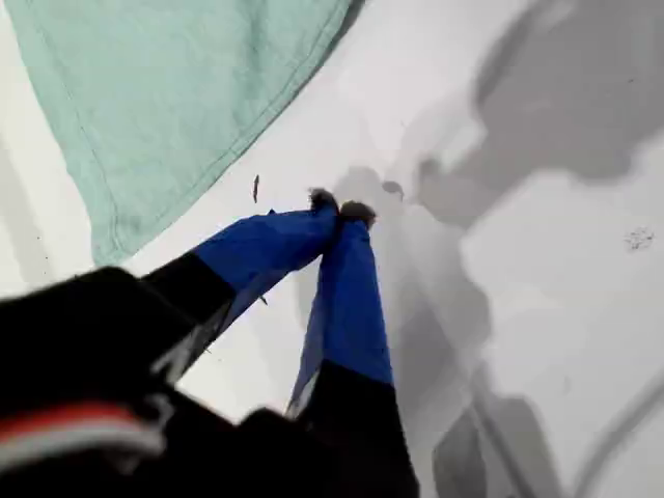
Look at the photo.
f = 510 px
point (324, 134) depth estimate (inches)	8
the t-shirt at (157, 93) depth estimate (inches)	10
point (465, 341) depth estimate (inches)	7
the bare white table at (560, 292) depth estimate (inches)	6
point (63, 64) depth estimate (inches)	11
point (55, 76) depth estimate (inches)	11
